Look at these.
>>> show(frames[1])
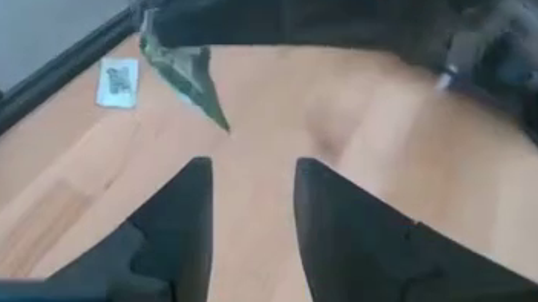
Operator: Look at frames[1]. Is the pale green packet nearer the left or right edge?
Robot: Left
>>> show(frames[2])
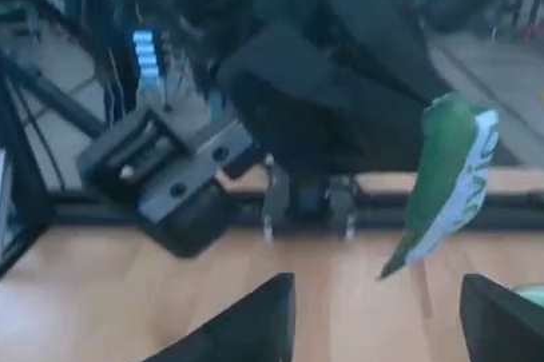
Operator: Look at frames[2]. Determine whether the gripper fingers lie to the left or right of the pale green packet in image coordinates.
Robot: Left
